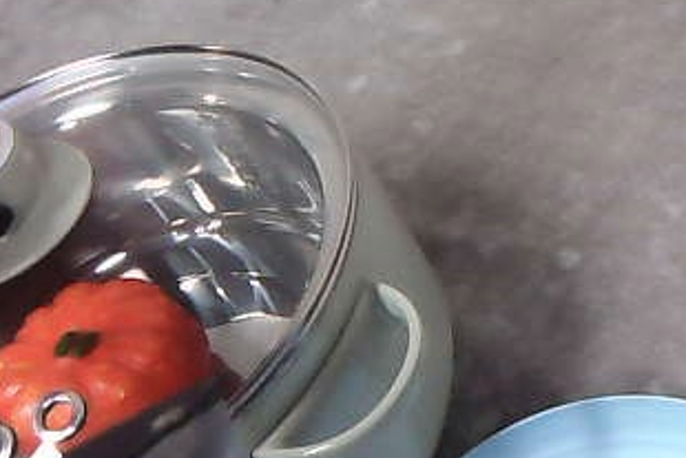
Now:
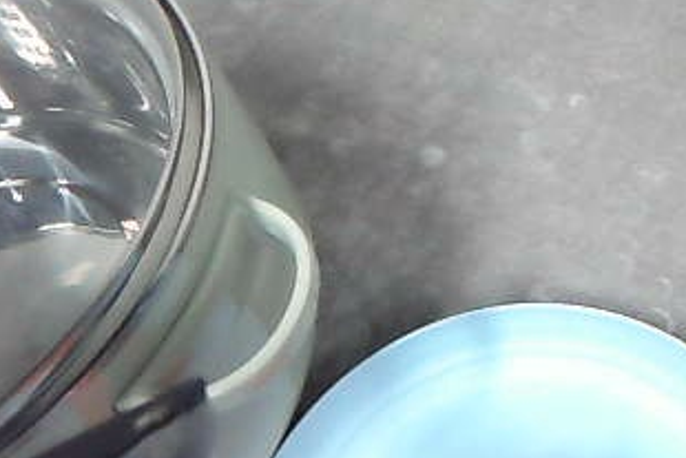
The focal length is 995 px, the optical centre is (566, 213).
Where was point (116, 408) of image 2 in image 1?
[252, 455]
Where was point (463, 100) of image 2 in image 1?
[601, 208]
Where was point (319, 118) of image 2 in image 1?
[473, 224]
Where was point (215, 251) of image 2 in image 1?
[345, 327]
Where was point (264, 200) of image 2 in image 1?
[391, 283]
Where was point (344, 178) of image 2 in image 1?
[489, 277]
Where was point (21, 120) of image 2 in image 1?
[221, 223]
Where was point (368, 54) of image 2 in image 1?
[520, 167]
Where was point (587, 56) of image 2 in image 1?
out of view
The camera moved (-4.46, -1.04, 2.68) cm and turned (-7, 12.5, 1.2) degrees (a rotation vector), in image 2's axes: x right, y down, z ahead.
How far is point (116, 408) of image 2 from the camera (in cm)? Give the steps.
In image 1: (252, 455)
Lens distortion: small
Without the rotation = (252, 455) rotated by (7, -12.5, -1.2) degrees = (7, 356)
Disparity in x = 7 - 116 = -109 px
Pixels from centre = 7 - 566 = -559 px
Depth = (focal length · move right - pixels from centre · move ahead) / disparity = (995 · (-4.46) - (-559) · 2.68) / (-109) = (-4437.7 - (-1498.12)) / (-109) = -2939.58 / (-109) = 27.0 cm
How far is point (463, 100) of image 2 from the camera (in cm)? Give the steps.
In image 1: (601, 208)
Lens distortion: small
Without the rotation = (601, 208) rotated by (7, -12.5, -1.2) degrees = (380, 86)
Disparity in x = 380 - 463 = -83 px
Pixels from centre = 380 - 566 = -186 px
Depth = (focal length · move right - pixels from centre · move ahead) / disparity = (995 · (-4.46) - (-186) · 2.68) / (-83) = (-4437.7 - (-498.48)) / (-83) = -3939.22 / (-83) = 47.5 cm
